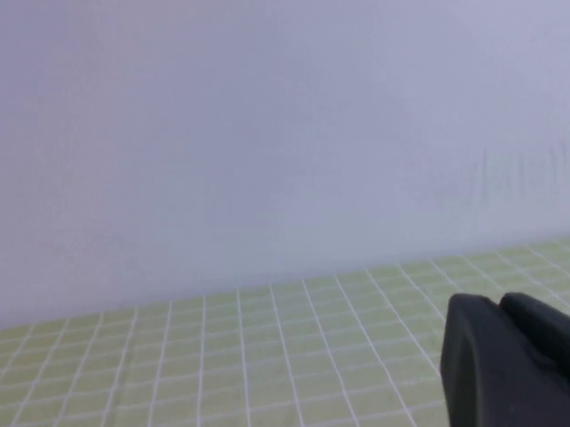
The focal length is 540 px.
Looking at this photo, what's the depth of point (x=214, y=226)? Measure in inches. 30.2 in.
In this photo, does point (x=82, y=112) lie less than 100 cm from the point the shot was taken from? Yep.
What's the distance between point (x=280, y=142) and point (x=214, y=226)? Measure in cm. 15.0 cm.
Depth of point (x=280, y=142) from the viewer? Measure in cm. 73.8 cm.
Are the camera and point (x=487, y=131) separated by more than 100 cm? Nope.
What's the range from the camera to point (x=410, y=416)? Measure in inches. 19.4 in.
